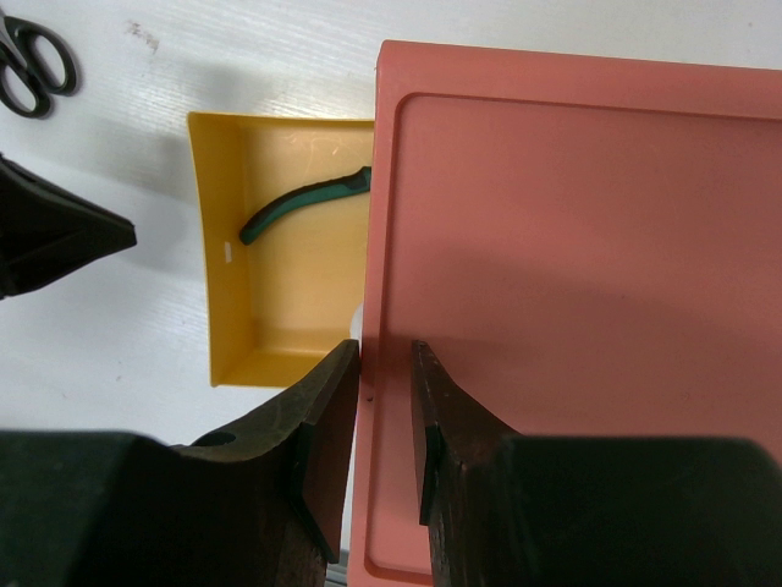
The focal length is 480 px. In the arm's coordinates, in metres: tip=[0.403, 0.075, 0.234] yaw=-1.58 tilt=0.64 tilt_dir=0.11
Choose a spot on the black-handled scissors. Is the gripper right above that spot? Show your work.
Black-handled scissors: pixel (33, 72)
Going straight down, the gripper lands at: (382, 351)
Gap right in the image ≈ -0.282 m
Gap up in the image ≈ 0.127 m
Image right, in the arm's axes = (cos(yaw), sin(yaw)) = (cos(-1.58), sin(-1.58)) = (-0.009, -1.000)
Image up, in the arm's axes = (-sin(yaw), cos(yaw)) = (1.000, -0.009)
Move = gap right × image right + gap up × image up = -0.282 × (-0.009, -1.000) + 0.127 × (1.000, -0.009) = (0.130, 0.281) m
Goal = tip + move = (0.403, 0.075) + (0.130, 0.281) = (0.533, 0.356) m
Length of the move = √(0.130² + 0.281²) = 0.310 m
Lined up (within 0.02 m)? 0.310 ≥ 0.02, so no
